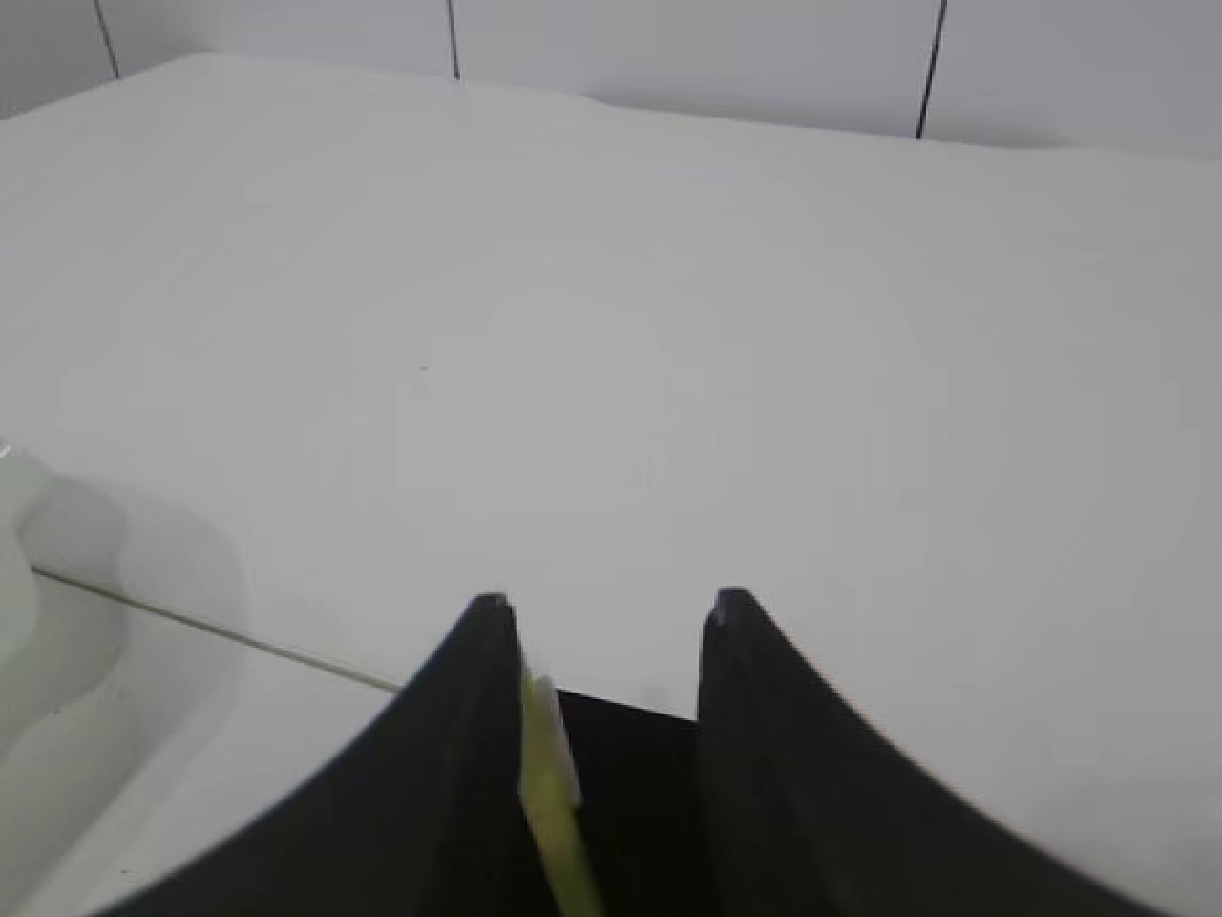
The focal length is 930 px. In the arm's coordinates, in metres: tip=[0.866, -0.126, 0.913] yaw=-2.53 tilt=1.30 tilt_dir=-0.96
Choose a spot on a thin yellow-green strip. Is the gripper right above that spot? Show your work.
Thin yellow-green strip: at (554, 784)
Where the gripper would land: (603, 894)
Error right in the image ≈ -0.008 m
Error up in the image ≈ 0.010 m
Image right, in the arm's axes = (cos(yaw), sin(yaw)) = (cos(-2.53), sin(-2.53)) = (-0.819, -0.574)
Image up, in the arm's axes = (-sin(yaw), cos(yaw)) = (0.574, -0.819)
Move = error right × image right + error up × image up = -0.008 × (-0.819, -0.574) + 0.010 × (0.574, -0.819) = (0.012, -0.004) m
Goal = tip + move = (0.866, -0.126) + (0.012, -0.004) = (0.878, -0.130) m
Distance to move = √(0.012² + (-0.004)²) = 0.013 m
Lined up (within 0.02 m)? 0.013 < 0.02, so yes
